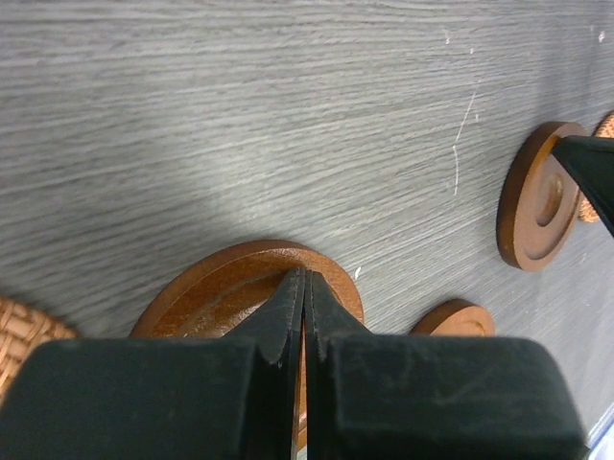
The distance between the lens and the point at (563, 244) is 13.2 inches.
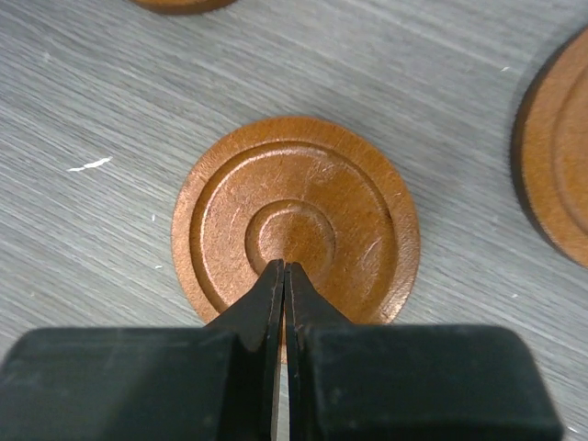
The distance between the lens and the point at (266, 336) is 2.9 inches.
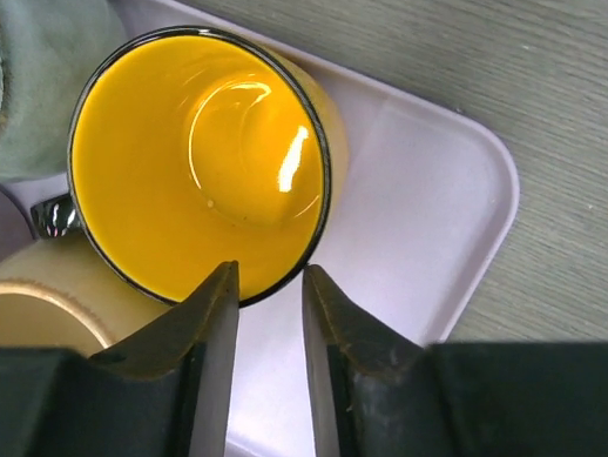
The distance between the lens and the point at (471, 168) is 8.1 inches.
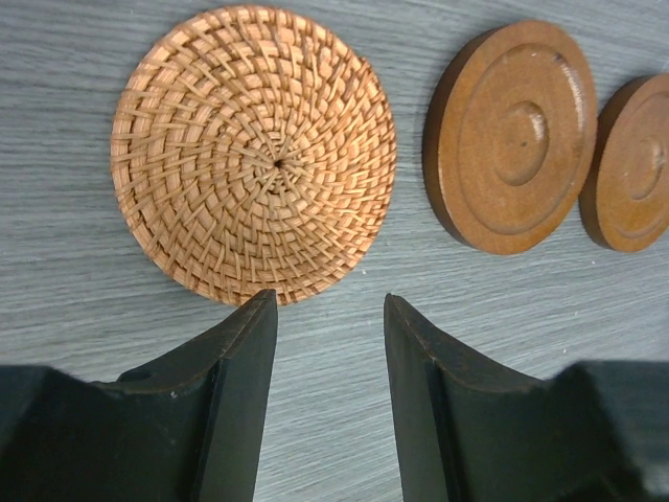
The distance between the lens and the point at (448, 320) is 8.6 inches.
